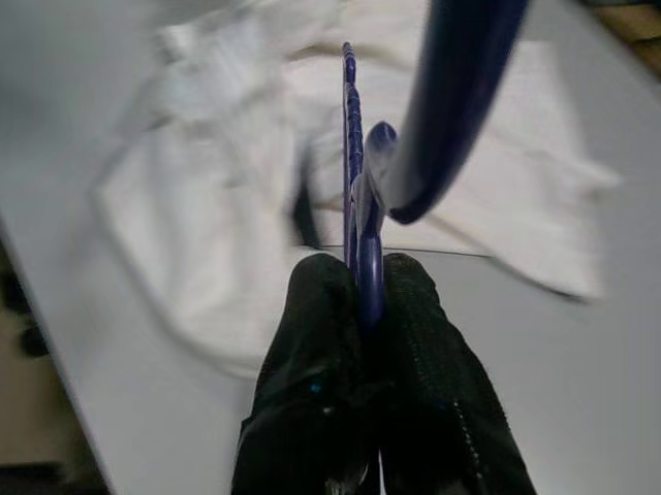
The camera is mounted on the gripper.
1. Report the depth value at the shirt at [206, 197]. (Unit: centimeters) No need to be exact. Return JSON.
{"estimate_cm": 23}
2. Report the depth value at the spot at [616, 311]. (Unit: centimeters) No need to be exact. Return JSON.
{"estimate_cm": 28}
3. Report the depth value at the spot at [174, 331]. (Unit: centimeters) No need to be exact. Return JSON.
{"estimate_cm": 19}
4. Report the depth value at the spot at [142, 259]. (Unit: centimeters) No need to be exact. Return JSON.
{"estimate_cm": 20}
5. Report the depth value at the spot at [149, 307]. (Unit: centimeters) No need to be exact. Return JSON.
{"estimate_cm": 19}
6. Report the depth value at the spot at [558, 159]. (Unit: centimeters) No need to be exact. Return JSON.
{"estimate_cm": 32}
